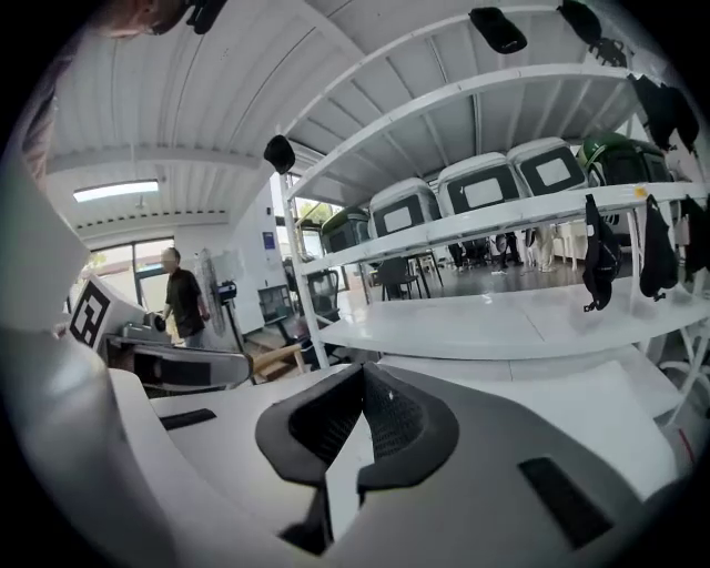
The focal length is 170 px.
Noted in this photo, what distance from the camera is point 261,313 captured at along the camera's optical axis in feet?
11.09

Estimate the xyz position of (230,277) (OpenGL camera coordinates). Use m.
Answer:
(-2.816, 0.111, -3.056)

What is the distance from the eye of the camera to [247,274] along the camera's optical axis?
3453 mm

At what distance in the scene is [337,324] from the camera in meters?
0.96

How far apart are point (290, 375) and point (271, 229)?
12.857ft

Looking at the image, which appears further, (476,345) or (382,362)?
(382,362)

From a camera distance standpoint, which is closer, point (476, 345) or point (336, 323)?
point (476, 345)

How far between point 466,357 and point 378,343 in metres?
0.33

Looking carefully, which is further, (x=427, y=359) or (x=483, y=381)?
(x=427, y=359)

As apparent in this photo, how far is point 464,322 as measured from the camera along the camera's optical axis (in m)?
0.62

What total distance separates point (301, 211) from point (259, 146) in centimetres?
322.2

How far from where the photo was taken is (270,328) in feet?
10.79

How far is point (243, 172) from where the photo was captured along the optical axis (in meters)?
2.07

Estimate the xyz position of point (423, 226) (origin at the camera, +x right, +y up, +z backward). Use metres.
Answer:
(0.181, 0.165, -0.462)

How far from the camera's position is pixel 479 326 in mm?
546

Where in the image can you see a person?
(183, 298)

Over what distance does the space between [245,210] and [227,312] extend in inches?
101.43

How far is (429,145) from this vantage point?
633mm
